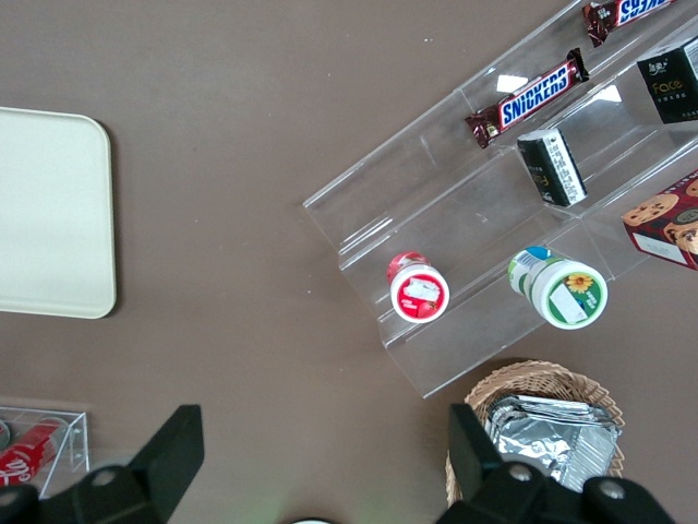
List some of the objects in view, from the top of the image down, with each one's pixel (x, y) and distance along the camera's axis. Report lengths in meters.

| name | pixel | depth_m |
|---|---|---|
| small black box | [670, 73] | 0.391 |
| chocolate candy bar | [486, 123] | 0.482 |
| chocolate candy bar | [548, 158] | 0.395 |
| clear acrylic display shelf | [429, 189] | 0.539 |
| red cookie box | [664, 226] | 0.345 |
| white plastic tray | [57, 252] | 0.556 |
| white red bottle | [420, 294] | 0.394 |
| white green bottle | [568, 294] | 0.329 |
| wicker basket | [544, 379] | 0.564 |
| silver foil package | [573, 443] | 0.534 |
| red soda can | [35, 449] | 0.542 |
| clear acrylic display shelf | [71, 464] | 0.625 |

